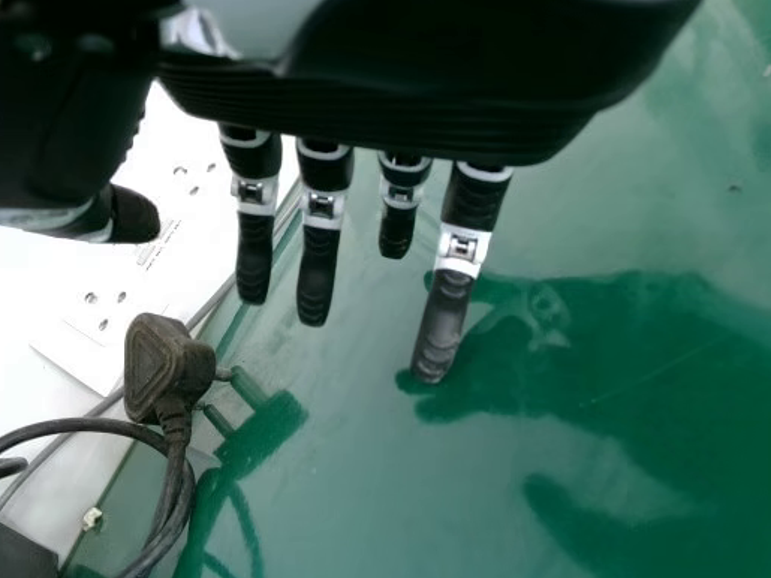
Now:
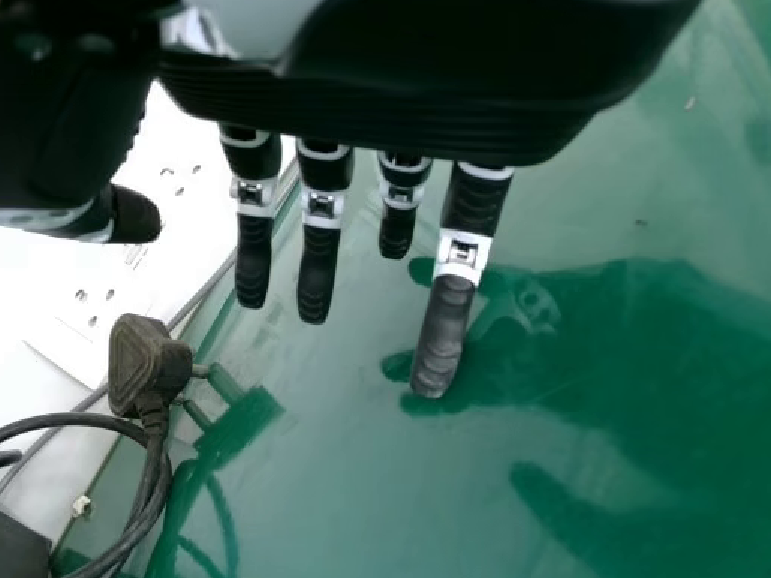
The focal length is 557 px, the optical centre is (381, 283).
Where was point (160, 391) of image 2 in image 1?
[182, 394]
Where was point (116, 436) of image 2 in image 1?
[129, 444]
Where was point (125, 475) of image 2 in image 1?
[139, 486]
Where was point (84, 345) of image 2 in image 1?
[94, 349]
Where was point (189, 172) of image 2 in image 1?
[204, 171]
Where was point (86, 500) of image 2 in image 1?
[97, 513]
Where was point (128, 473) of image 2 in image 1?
[142, 485]
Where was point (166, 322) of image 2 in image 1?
[185, 323]
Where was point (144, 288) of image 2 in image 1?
[158, 289]
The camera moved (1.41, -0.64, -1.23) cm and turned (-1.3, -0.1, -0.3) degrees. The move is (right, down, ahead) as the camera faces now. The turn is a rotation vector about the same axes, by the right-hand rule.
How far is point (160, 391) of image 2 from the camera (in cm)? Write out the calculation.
In image 1: (182, 394)
Lens distortion: too large to triangulate
Estimated depth: about 21.0 cm
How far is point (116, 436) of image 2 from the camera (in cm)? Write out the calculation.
In image 1: (129, 444)
Lens distortion: too large to triangulate
Estimated depth: about 27.1 cm
